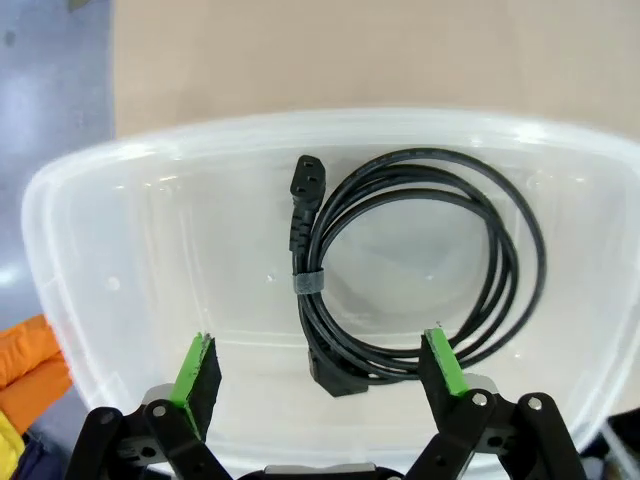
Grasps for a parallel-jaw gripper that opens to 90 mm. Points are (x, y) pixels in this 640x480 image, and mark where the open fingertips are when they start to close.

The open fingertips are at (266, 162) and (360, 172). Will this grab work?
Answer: Yes

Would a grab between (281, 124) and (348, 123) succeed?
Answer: No

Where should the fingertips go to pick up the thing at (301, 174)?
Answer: [[279, 171], [345, 174]]

